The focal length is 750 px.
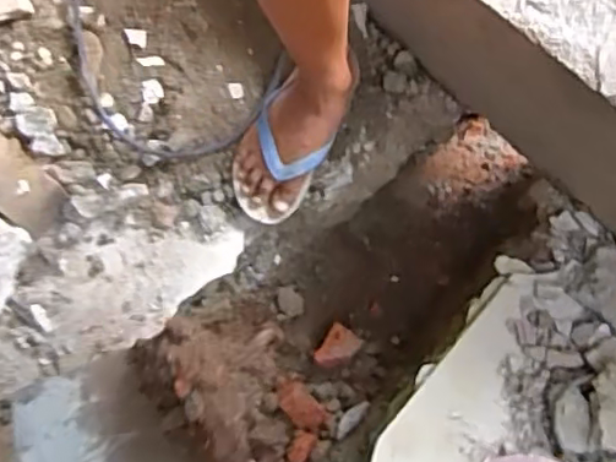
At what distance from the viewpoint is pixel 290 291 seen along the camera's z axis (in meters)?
1.100

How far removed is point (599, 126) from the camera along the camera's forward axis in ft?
2.828

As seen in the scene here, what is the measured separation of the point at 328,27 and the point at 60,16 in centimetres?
48.9

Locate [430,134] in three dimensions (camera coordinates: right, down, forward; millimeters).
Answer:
(182, -144, 1103)

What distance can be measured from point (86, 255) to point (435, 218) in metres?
0.538

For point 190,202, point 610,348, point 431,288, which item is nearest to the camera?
point 610,348

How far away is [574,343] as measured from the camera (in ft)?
3.081

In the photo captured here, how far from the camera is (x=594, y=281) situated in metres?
0.948

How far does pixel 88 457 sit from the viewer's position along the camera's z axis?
2.624 ft

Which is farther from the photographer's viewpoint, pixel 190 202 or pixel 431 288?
pixel 431 288

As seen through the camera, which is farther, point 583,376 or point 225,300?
point 225,300

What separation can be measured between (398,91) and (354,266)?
0.888ft

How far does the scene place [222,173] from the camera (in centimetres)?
100.7

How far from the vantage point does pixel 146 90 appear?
1.036 m

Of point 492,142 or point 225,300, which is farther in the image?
point 492,142

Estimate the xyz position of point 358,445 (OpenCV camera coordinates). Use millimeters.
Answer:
(71, 300, 1046)

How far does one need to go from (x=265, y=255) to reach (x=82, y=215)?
0.840 feet

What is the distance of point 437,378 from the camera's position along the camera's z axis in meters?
0.946

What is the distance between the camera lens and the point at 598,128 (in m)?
0.865

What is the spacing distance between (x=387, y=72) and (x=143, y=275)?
0.442 meters

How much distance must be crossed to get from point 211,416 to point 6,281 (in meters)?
0.373

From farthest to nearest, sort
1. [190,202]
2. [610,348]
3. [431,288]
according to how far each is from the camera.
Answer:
[431,288] > [190,202] > [610,348]

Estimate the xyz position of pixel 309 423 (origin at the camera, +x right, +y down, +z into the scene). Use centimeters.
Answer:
(0.2, 26.8, 104.3)
